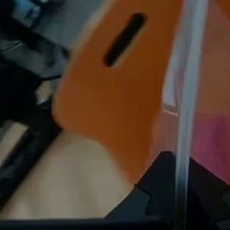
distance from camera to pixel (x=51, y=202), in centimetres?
42.5
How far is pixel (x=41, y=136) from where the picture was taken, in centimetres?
48.5
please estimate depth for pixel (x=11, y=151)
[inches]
22.0
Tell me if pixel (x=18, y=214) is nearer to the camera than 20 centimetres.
no
